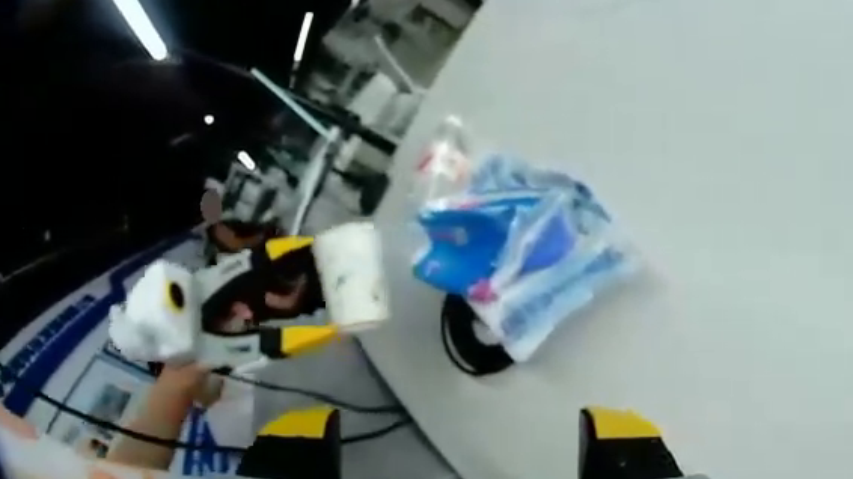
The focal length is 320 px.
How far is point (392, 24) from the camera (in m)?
3.406
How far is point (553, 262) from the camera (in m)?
0.215
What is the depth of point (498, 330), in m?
0.195
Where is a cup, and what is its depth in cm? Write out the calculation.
Position in the image: (351, 274)
Edges: (341, 225), (366, 327)
Span in pixels = √((366 - 341)² + (327 - 225)²) = 105 px
True span ≈ 8.6 cm
Depth = focal length · true span / span in pixels = 320 · 8.6 / 105 = 26.2 cm
